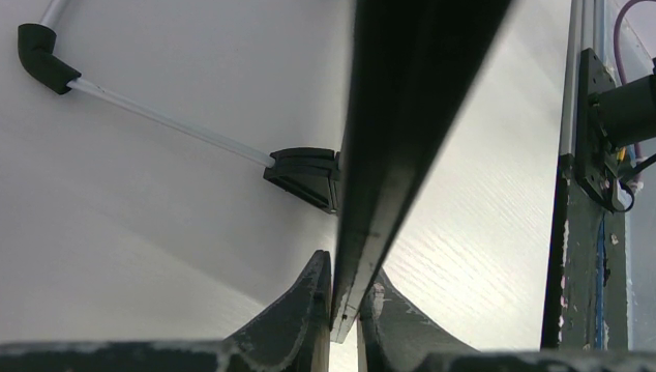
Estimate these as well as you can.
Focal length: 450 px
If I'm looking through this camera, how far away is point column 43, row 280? roughly 0.149 metres
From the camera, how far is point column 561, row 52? roughly 0.473 metres
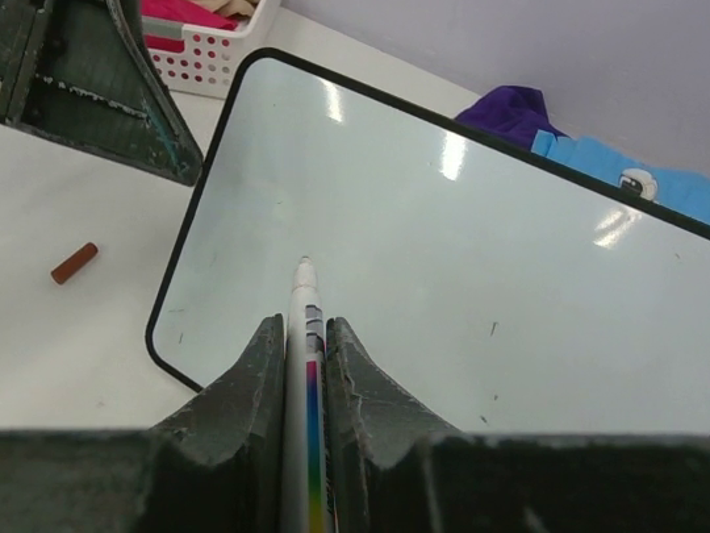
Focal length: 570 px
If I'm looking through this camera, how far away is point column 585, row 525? roughly 0.032 metres
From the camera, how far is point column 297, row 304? roughly 0.163 metres
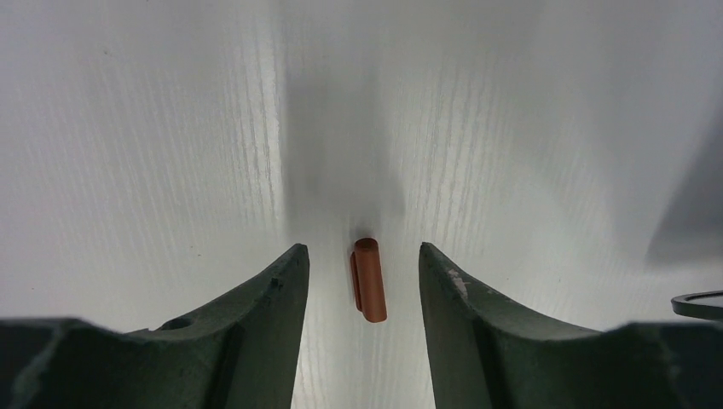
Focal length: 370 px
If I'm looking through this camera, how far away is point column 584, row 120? roughly 0.152 metres
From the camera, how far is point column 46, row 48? roughly 0.132 metres
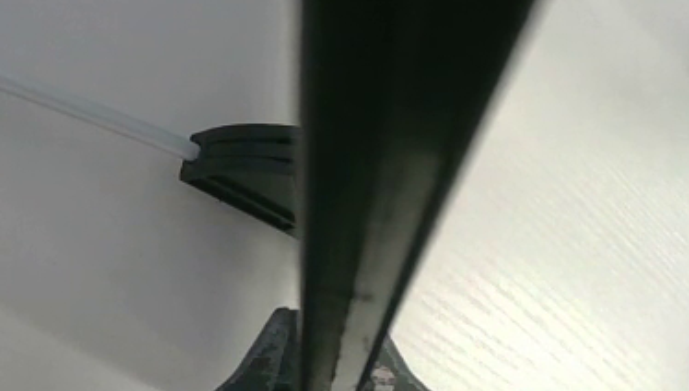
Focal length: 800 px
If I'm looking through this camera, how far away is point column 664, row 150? roughly 0.378 metres
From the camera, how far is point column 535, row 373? roughly 0.276 metres
